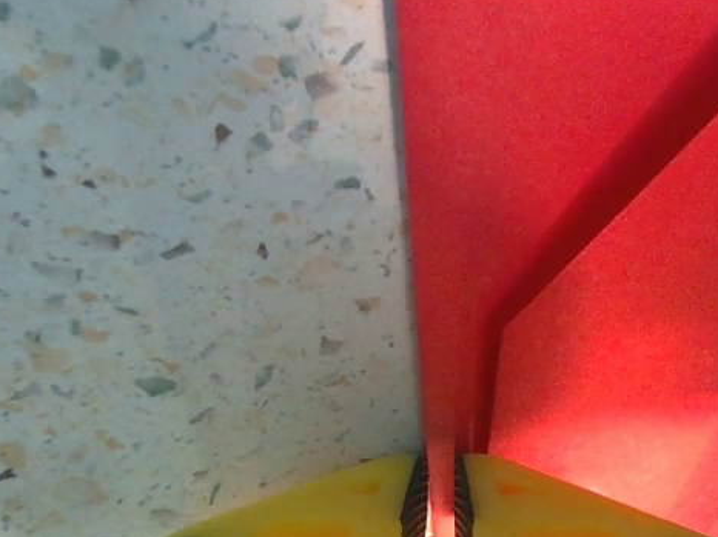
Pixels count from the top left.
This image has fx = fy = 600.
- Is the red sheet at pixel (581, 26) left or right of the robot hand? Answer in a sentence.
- To bring the tool in line with the red sheet at pixel (581, 26), nudge it right.
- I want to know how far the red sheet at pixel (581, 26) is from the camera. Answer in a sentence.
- The camera is separated from the red sheet at pixel (581, 26) by 3 inches.
